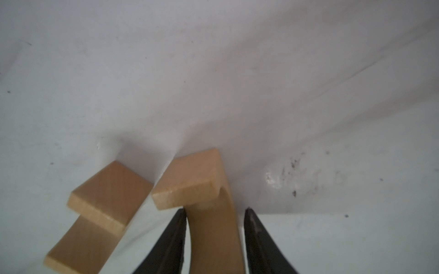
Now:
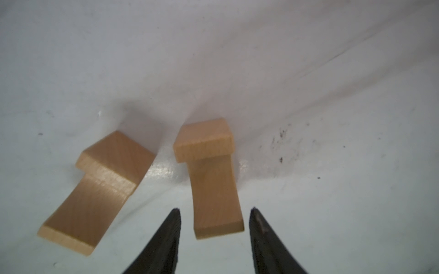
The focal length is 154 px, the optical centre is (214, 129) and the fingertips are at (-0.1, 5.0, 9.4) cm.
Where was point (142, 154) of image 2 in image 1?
[137, 186]
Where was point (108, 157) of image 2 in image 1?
[97, 196]
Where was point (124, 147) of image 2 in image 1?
[119, 180]
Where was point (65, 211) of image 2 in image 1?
[66, 243]
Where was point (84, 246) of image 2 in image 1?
out of view
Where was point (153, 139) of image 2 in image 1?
[150, 168]
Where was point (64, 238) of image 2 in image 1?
[65, 269]
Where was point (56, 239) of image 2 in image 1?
[58, 269]
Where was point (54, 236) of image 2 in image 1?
[56, 266]
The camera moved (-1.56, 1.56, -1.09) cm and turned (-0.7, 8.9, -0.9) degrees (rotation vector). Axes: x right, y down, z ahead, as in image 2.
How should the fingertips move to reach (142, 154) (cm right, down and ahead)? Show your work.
In image 1: (137, 186)
Lens distortion: small
With the camera's turn undone = (137, 186) rotated by (0.7, -8.9, 0.9) degrees = (104, 188)
Parallax in x = 104 − 142 = -38 px
Pixels from centre = 104 − 214 = -110 px
Depth = (focal length × move right − pixels from centre × move ahead) ÷ parallax = (154 × (-1.56) − (-110) × (-1.09)) ÷ (-38) = (-240.24 − 119.9) ÷ (-38) = -360.14 ÷ (-38) = 9.5 cm
Right of the camera = (x − centre x) × depth ÷ focal length = (142 − 214) × 9.5 ÷ 154 = -4.4 cm
Down from the camera = (y − centre y) × depth ÷ focal length = (154 − 129) × 9.5 ÷ 154 = 1.5 cm
Offset = (right, down, depth) − fingertips = (-4.4, 1.5, 9.5) − (-0.1, 5.0, 9.4) = (-4.3, -3.5, 0.1) cm
Would closing now pinch that exact spot? no
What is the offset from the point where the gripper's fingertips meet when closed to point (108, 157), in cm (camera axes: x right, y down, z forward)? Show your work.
In image 1: (97, 196)
Lens distortion: small
With the camera's turn undone = (97, 196) rotated by (0.7, -8.9, 0.9) degrees = (53, 201)
Parallax in x = 53 − 108 = -55 px
Pixels from centre = 53 − 214 = -161 px
Depth = (focal length × move right − pixels from centre × move ahead) ÷ parallax = (154 × (-1.56) − (-161) × (-1.09)) ÷ (-55) = (-240.24 − 175.49) ÷ (-55) = -415.73 ÷ (-55) = 7.6 cm
Right of the camera = (x − centre x) × depth ÷ focal length = (108 − 214) × 7.6 ÷ 154 = -5.2 cm
Down from the camera = (y − centre y) × depth ÷ focal length = (157 − 129) × 7.6 ÷ 154 = 1.4 cm
Offset = (right, down, depth) − fingertips = (-5.2, 1.4, 7.6) − (-0.1, 5.0, 9.4) = (-5.1, -3.6, -1.8) cm
Would closing now pinch that exact spot? no
